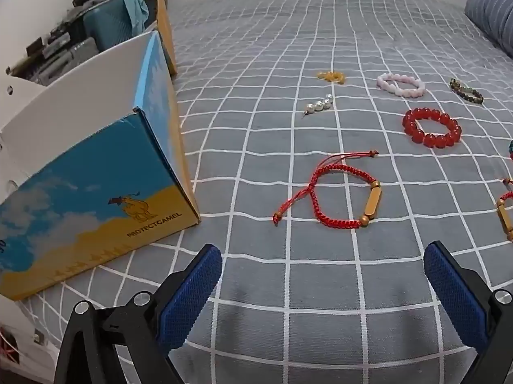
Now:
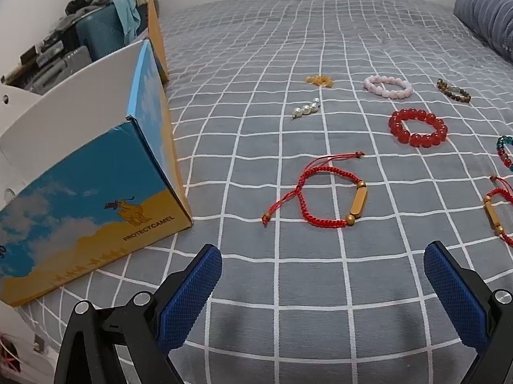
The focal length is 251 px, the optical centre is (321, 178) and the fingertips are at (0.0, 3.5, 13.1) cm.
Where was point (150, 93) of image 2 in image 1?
[158, 85]
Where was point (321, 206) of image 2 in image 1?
[334, 206]
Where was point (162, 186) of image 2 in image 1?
[169, 181]
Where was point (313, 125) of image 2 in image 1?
[326, 122]
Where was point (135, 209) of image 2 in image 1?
[140, 205]
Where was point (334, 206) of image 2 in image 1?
[347, 206]
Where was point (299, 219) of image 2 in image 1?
[311, 219]
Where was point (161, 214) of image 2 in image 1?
[167, 210]
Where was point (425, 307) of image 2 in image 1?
[438, 312]
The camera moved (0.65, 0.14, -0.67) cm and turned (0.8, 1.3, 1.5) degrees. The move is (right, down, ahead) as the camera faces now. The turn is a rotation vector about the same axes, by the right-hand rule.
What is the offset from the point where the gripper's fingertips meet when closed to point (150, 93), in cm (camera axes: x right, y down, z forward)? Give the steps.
Same point in image 1: (158, 85)
Lens distortion: too large to triangulate
Estimated depth ≈ 18.9 cm
Right of the camera ≈ -16.3 cm
Down from the camera ≈ -8.2 cm
From the fingertips = (right, down, depth) - fingertips = (-16.3, -8.2, 18.9) - (0.0, 3.5, 13.1) = (-16.3, -11.7, 5.8) cm
Between the fingers? no
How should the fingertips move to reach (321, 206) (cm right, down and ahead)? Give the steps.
Same point in image 1: (334, 206)
Lens distortion: small
With the camera's turn undone = (334, 206) rotated by (-0.8, -1.3, -1.5) degrees = (329, 209)
Parallax in x = 329 - 321 = 8 px, too small to triangulate
Estimated depth ≈ 21.2 cm
Right of the camera = (x - centre x) * depth / focal length = (321 - 321) * 21.2 / 251 = 0.0 cm
Down from the camera = (y - centre y) * depth / focal length = (206 - 178) * 21.2 / 251 = 2.4 cm
From the fingertips = (right, down, depth) - fingertips = (0.0, 2.4, 21.2) - (0.0, 3.5, 13.1) = (0.0, -1.1, 8.1) cm
Between the fingers? no
